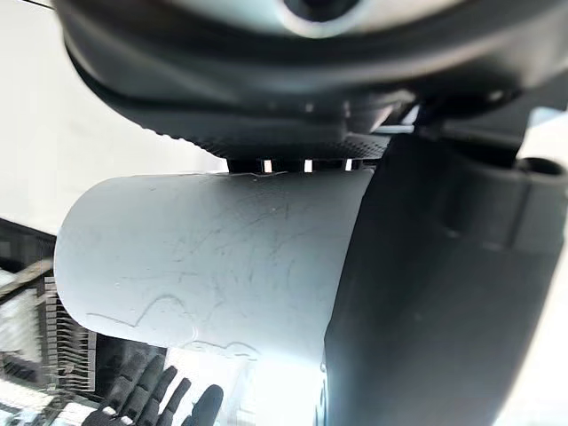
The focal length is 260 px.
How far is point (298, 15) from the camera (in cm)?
3.9
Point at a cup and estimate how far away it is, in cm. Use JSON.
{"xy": [214, 257], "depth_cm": 7.6}
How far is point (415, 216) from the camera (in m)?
0.049
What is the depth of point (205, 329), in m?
0.081
